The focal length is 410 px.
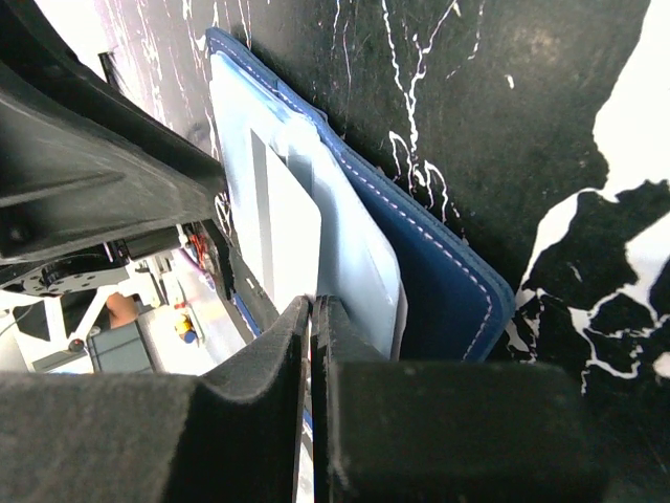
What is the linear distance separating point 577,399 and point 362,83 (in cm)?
8.8

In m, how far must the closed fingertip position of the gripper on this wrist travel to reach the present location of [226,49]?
0.10

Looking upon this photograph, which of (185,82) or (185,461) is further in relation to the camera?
(185,82)

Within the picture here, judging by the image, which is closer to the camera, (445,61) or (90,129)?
(445,61)

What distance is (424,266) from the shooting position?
96 millimetres

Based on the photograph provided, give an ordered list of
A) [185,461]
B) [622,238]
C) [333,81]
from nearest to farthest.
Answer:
[185,461]
[622,238]
[333,81]

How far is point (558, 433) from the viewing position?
3.1cm

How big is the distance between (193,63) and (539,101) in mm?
202

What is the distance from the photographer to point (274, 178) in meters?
0.14

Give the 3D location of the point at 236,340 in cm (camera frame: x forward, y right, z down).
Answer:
(42.5, -10.3, 8.7)

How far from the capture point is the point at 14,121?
14.0cm

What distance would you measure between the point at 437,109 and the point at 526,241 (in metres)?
0.03

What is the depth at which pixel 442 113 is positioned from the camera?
8.3 centimetres

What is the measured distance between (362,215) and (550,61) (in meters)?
0.05

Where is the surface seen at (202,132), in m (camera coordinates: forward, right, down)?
(0.251, -0.081, -0.075)

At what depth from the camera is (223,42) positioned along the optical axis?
0.522 feet

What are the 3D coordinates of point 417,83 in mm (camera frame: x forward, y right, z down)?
(86, 17, -36)

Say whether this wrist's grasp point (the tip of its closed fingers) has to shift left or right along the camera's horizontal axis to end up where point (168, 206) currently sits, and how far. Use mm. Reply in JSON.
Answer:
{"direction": "left", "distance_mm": 60}

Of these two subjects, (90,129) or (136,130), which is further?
(136,130)

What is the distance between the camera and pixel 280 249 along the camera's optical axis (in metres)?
0.16

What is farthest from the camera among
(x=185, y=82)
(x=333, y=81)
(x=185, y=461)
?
(x=185, y=82)

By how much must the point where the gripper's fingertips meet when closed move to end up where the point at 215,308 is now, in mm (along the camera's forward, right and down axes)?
(330, -133, 45)

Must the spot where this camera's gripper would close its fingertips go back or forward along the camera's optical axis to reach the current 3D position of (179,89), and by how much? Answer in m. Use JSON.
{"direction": "forward", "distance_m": 0.112}

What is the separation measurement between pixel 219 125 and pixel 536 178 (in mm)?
137

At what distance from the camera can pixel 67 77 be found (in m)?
0.16

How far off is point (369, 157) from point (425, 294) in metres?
0.04

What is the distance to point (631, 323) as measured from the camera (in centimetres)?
6.5
